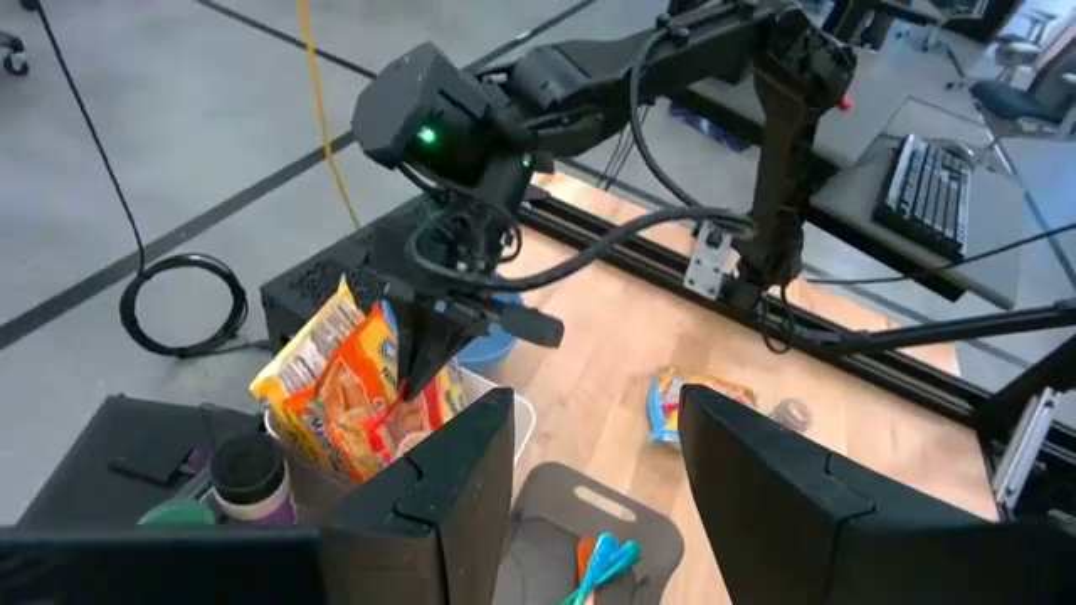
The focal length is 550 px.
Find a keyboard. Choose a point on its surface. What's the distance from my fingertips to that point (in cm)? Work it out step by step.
Where the fingertips would meet: pixel (592, 403), depth ≈ 11.0 cm
Keyboard: pixel (920, 209), depth ≈ 93.8 cm
Forward = object depth - fingertip depth = 93.8 - 11.0 = 82.8 cm
Right of the fingertips ≈ 64.7 cm
Down from the fingertips ≈ -19.1 cm
Distance = √(forward² + right² + down²) = √(82.8² + 64.7² + (-19.1)²) = 106.8 cm
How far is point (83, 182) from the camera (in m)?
1.811
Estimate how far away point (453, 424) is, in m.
0.086
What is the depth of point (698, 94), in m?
1.010
